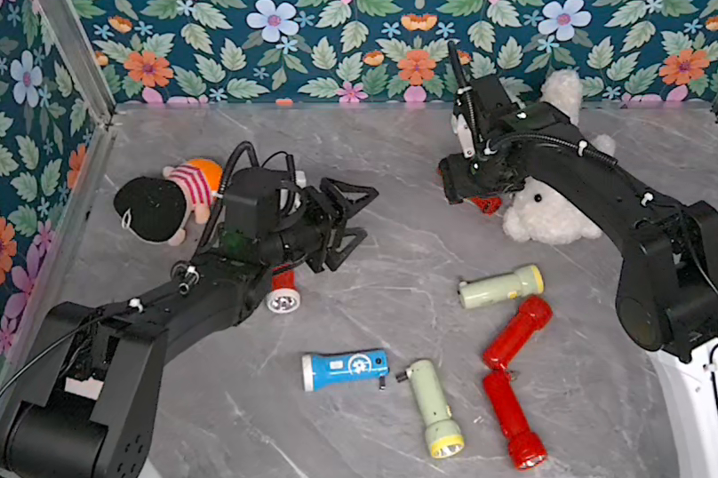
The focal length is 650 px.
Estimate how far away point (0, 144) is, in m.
0.960
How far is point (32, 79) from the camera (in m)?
1.049
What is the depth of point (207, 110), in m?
1.240
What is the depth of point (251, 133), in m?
1.195
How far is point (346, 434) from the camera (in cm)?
85.8
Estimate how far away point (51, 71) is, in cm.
111.2
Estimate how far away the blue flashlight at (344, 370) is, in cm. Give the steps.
Physical size ≈ 12.0 cm
Endpoints: (299, 370), (388, 370)
Size in pixels = 388 - 299 = 89 px
Depth = focal length · physical size / size in pixels = 650 · 12.0 / 89 = 87.6 cm
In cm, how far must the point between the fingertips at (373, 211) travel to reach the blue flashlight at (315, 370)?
22.4
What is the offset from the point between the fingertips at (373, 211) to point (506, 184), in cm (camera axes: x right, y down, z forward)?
18.8, -3.5, 3.7
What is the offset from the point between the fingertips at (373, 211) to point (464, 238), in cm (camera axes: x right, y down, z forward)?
14.3, 5.4, 15.0
